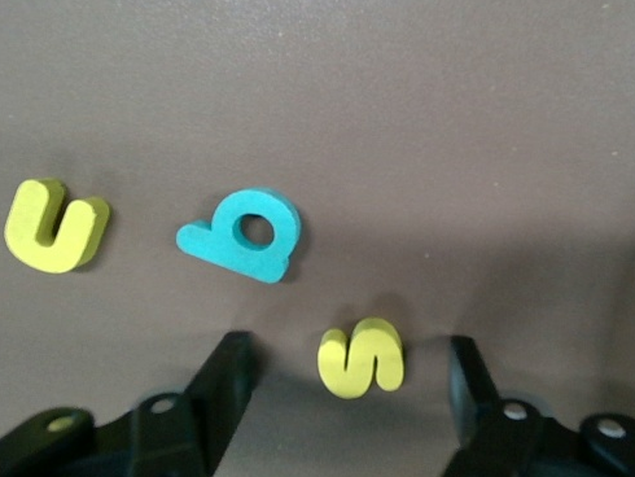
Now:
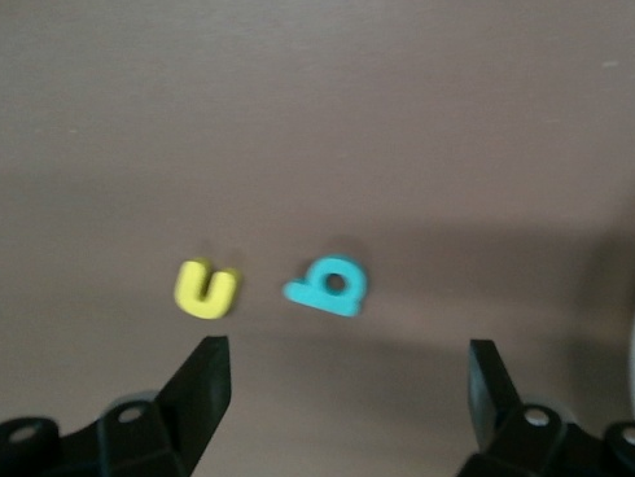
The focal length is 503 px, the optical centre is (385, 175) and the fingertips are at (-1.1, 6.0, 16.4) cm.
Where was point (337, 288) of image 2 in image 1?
[258, 239]
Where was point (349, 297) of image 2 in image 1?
[275, 254]
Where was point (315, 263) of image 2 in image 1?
[227, 199]
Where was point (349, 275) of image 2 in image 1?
[277, 220]
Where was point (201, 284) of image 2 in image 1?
[49, 219]
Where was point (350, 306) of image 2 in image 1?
[276, 268]
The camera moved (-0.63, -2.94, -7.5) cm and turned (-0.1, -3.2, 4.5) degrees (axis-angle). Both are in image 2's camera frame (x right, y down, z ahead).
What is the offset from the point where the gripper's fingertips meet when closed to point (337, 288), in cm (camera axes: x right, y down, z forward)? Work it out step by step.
Same point in image 1: (258, 239)
Lens distortion: small
Without the rotation = (258, 239) rotated by (0.1, 3.2, -4.5) degrees = (293, 246)
Shift in x = 293 - 337 = -44 px
Pixels from centre = 293 - 385 = -92 px
Depth = (focal length * move right - pixels from centre * move ahead) / shift = (503 * (-0.63) - (-92) * (-7.5)) / (-44) = (-316.89 - 690) / (-44) = -1006.89 / (-44) = 22.9 cm
Right of the camera = (x - centre x) * depth / focal length = (337 - 385) * 22.9 / 503 = -2.2 cm
Down from the camera = (y - centre y) * depth / focal length = (288 - 175) * 22.9 / 503 = 5.1 cm
From the fingertips = (right, down, depth) - fingertips = (-2.2, 5.1, 22.9) - (-1.1, 6.0, 16.4) = (-1.1, -0.9, 6.5) cm
Between the fingers? no
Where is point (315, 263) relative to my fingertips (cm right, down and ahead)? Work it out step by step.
Same point in image 1: (227, 199)
Lens distortion: small
Without the rotation = (227, 199) rotated by (0.1, 3.2, -4.5) degrees = (260, 209)
Shift in x = 260 - 315 = -55 px
Pixels from centre = 260 - 385 = -125 px
Depth = (focal length * move right - pixels from centre * move ahead) / shift = (503 * (-0.63) - (-125) * (-7.5)) / (-55) = (-316.89 - 937.5) / (-55) = -1254.39 / (-55) = 22.8 cm
Right of the camera = (x - centre x) * depth / focal length = (315 - 385) * 22.8 / 503 = -3.2 cm
Down from the camera = (y - centre y) * depth / focal length = (263 - 175) * 22.8 / 503 = 4.0 cm
From the fingertips = (right, down, depth) - fingertips = (-3.2, 4.0, 22.8) - (-1.1, 6.0, 16.4) = (-2.1, -2.0, 6.4) cm
Between the fingers? no
